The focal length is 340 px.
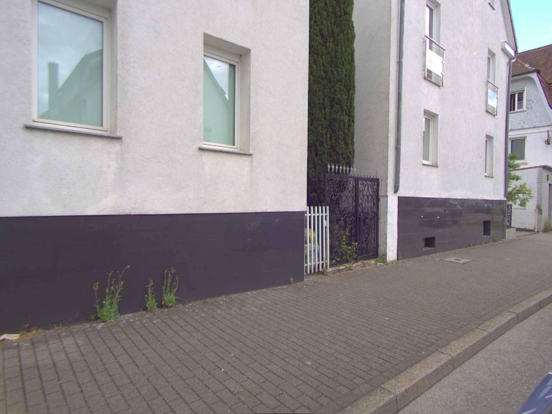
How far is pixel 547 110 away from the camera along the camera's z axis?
19.5 m

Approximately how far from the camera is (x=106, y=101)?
4.06 metres

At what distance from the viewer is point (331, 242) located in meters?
6.85

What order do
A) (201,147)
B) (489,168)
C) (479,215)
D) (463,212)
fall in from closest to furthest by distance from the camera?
(201,147), (463,212), (479,215), (489,168)

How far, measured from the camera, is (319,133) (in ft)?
23.1

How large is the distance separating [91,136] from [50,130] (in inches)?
14.7

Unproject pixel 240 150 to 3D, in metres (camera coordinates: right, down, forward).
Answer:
(-0.54, -0.83, 5.26)

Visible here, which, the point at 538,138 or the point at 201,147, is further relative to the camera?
the point at 538,138

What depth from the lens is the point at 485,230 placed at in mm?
12432

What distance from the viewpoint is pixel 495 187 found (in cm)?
1234

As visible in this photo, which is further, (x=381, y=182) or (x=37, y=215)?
(x=381, y=182)

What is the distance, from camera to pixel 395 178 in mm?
7877

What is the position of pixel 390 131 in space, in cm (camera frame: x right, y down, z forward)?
(261, -163, 768)

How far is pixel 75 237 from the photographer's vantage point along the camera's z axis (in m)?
3.63

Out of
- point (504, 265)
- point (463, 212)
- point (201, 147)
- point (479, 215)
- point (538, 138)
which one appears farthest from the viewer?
point (538, 138)

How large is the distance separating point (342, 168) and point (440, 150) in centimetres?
393

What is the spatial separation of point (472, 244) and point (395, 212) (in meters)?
4.82

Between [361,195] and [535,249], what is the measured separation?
677cm

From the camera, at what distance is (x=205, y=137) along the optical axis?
491 centimetres

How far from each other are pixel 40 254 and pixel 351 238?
569 cm

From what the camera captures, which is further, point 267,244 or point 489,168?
point 489,168

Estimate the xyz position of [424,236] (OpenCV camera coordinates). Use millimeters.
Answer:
(3868, 738, 8799)

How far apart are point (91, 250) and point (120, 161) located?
0.99 metres
